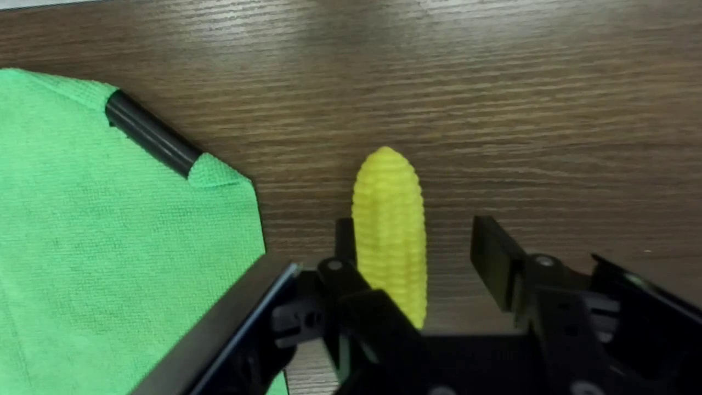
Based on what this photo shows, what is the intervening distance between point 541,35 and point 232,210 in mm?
173

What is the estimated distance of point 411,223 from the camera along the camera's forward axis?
0.18 m

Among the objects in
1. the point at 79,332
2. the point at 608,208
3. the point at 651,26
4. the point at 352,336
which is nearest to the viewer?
the point at 352,336

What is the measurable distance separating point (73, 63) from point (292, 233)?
0.452 ft

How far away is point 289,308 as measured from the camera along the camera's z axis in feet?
0.37

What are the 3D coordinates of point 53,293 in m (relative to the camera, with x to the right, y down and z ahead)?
(-0.169, 0.053, 0.228)

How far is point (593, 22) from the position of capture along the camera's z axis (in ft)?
0.60

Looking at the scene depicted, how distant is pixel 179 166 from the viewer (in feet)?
0.66

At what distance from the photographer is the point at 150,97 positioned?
202 millimetres

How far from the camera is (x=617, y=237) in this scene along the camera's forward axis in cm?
20.6

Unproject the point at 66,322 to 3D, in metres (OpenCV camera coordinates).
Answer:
(-0.164, 0.071, 0.232)

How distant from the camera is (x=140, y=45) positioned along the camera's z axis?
19.6 centimetres

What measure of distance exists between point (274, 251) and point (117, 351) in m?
0.11

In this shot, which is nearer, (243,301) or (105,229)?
(243,301)

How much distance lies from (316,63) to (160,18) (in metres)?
0.08

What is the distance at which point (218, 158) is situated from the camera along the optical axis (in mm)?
208

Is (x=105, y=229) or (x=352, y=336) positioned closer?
(x=352, y=336)

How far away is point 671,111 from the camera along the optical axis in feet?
0.62

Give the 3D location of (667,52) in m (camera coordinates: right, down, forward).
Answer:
(0.143, -0.067, 0.183)

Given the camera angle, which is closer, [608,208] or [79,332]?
[608,208]

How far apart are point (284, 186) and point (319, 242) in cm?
3.5

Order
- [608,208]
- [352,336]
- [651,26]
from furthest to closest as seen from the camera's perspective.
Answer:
[608,208] > [651,26] > [352,336]

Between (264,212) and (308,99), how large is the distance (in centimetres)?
6.3
